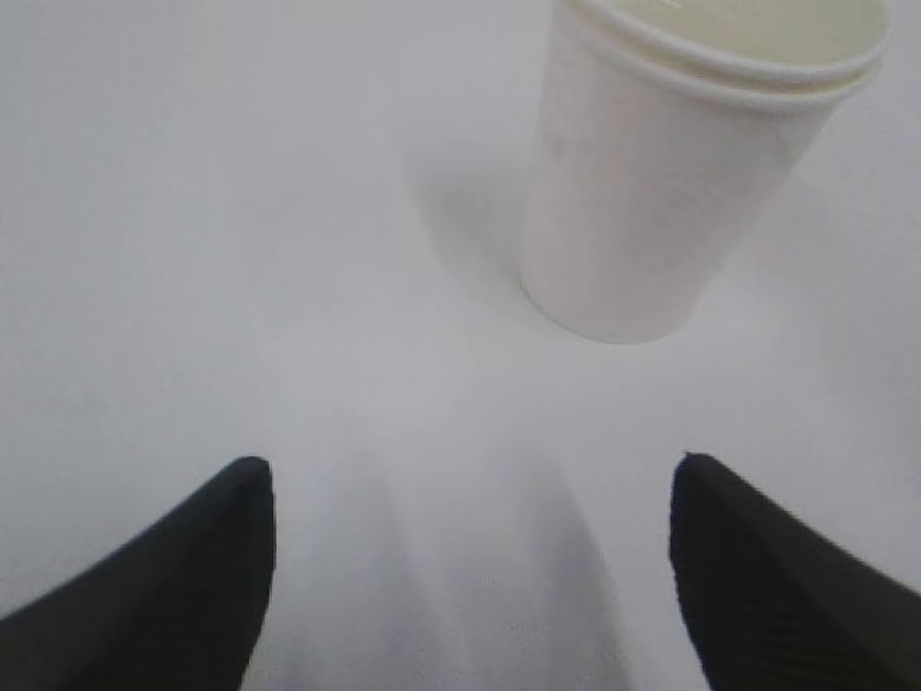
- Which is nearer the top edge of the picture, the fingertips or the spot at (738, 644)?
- The fingertips are closer to the top edge than the spot at (738, 644).
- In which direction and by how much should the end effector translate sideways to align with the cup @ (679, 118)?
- 3.7 cm to the right.
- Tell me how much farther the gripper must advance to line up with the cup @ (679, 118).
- 3.0 cm in the pointing direction.
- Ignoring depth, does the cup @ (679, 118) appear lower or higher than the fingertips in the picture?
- The cup @ (679, 118) is higher in the picture.
